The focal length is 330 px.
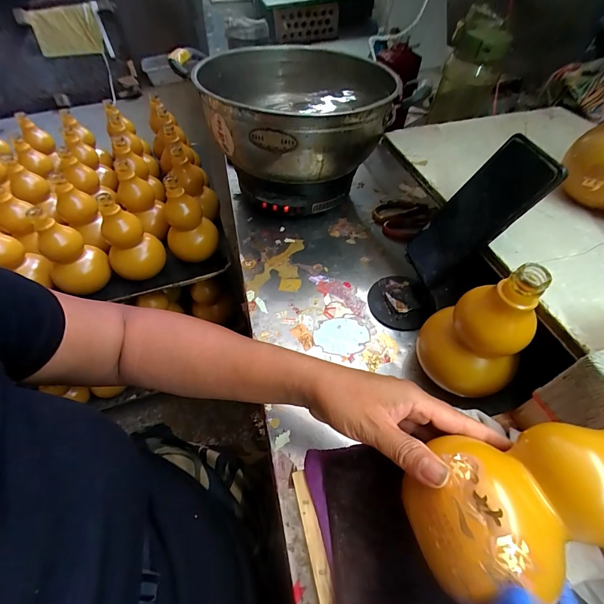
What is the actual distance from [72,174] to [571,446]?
87.6 centimetres

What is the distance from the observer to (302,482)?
28.6 cm

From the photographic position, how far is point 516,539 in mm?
176

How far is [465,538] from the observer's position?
7.18 inches

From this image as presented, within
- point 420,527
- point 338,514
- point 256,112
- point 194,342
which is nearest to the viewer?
point 420,527

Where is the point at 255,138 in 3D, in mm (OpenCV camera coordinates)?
(-60, -211, 422)

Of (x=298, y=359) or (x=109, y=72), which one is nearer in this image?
(x=298, y=359)

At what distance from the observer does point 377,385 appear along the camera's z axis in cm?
25.2

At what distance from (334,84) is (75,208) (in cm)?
55.1

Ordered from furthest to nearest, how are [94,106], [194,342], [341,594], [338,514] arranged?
[94,106] > [194,342] > [338,514] > [341,594]

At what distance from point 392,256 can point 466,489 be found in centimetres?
38.0

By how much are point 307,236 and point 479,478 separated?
43.7cm

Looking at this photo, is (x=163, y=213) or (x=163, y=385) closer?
(x=163, y=385)

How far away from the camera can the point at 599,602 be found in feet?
0.84

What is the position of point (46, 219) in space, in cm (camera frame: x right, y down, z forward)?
(-42.0, -13.5, 53.7)

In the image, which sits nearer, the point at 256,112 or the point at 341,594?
the point at 341,594

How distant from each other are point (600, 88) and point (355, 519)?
0.69 meters

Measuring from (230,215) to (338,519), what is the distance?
4.147 ft

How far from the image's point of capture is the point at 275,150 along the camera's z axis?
0.44 metres

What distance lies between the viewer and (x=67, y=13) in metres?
1.88

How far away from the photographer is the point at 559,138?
1.669 ft

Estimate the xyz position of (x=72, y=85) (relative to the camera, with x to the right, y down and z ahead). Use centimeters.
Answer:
(-128.4, -121.2, 182.5)

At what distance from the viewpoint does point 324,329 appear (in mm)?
433
